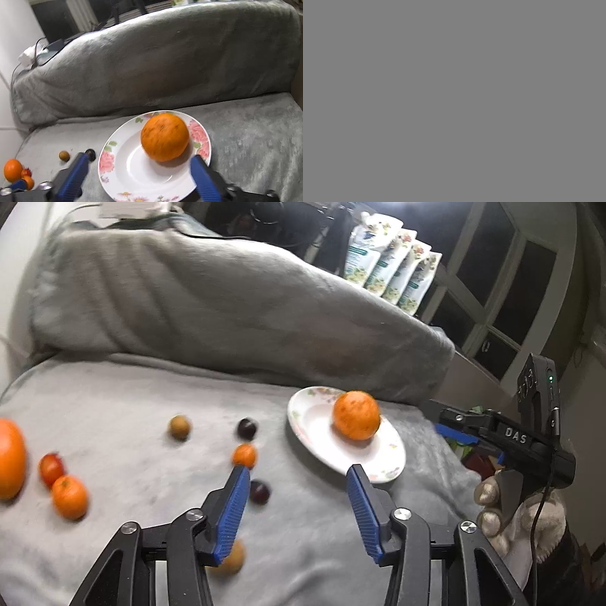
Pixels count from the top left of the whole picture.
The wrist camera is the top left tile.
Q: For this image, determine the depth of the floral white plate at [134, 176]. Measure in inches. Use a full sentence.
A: Seen from the camera, the floral white plate at [134, 176] lies at a depth of 9.0 inches.
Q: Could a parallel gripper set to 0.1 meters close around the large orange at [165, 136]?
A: Yes.
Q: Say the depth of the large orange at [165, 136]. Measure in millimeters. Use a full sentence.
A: From the viewpoint of this photo, the large orange at [165, 136] is 201 millimeters away.
